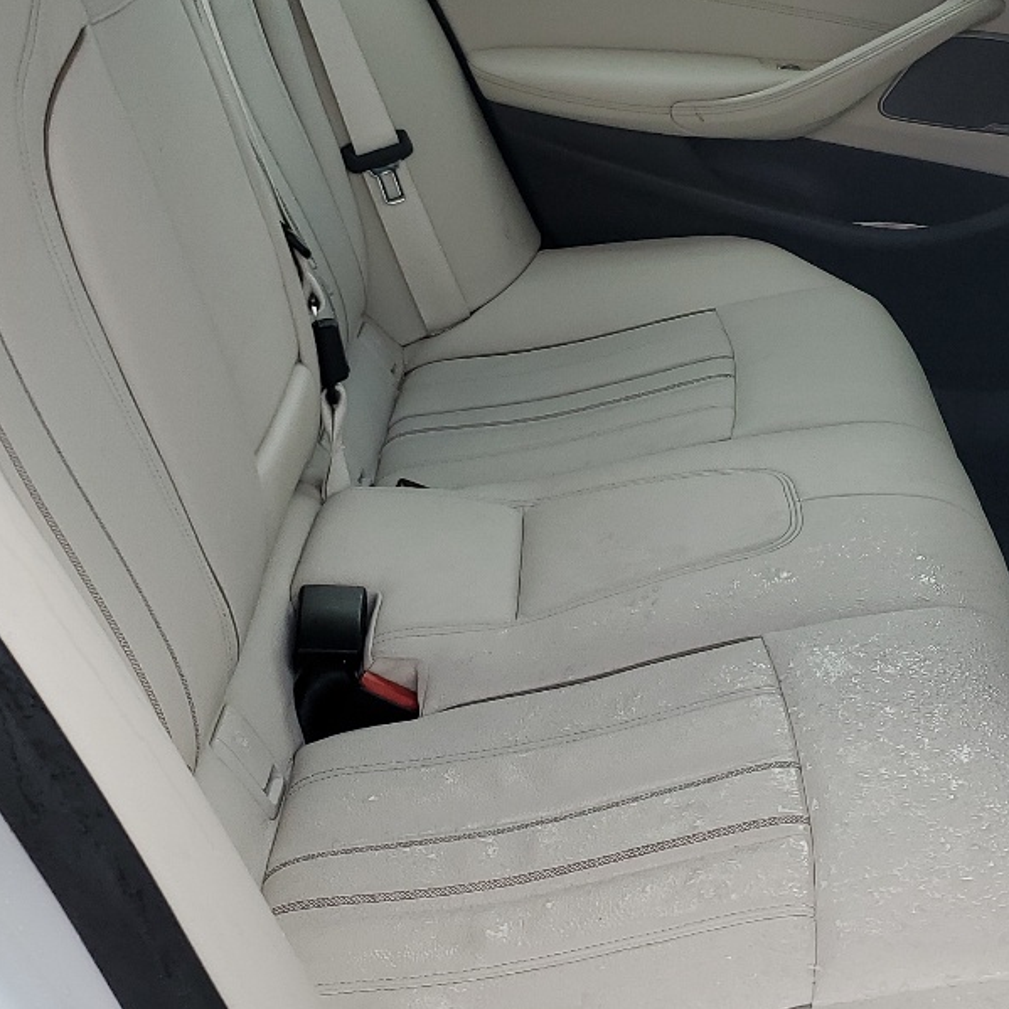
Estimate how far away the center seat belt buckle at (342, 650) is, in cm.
146.8
